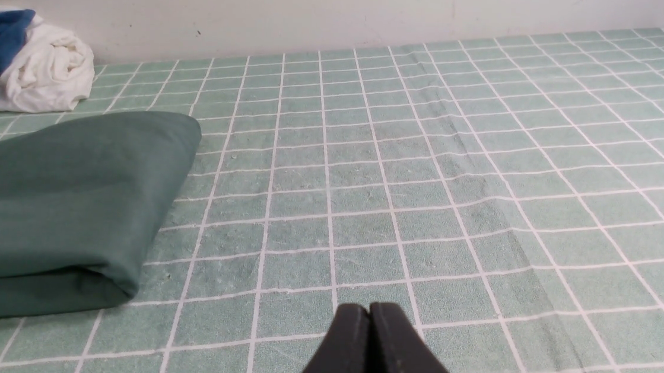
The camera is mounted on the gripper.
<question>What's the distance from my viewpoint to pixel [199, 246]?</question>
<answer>38.5 centimeters.</answer>
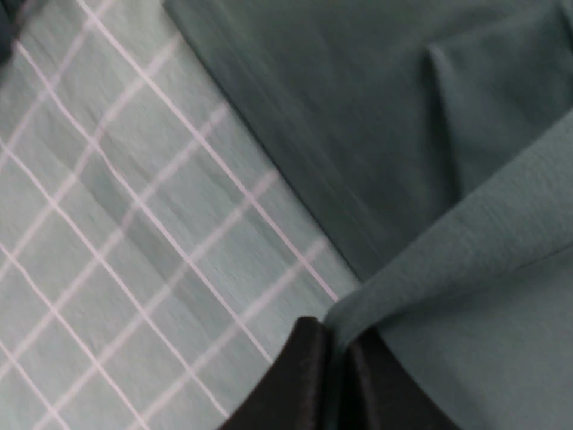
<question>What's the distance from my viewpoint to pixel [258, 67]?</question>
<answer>26.0 centimeters.</answer>
